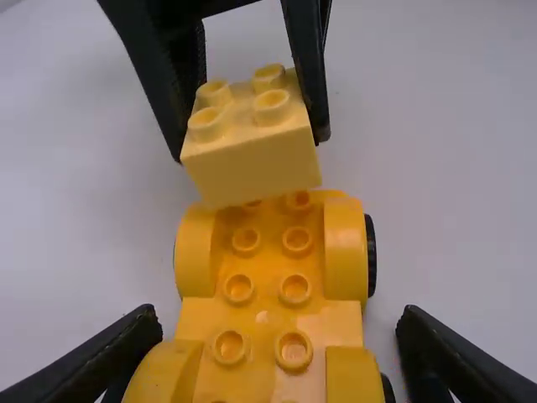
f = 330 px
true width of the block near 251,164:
3 cm.
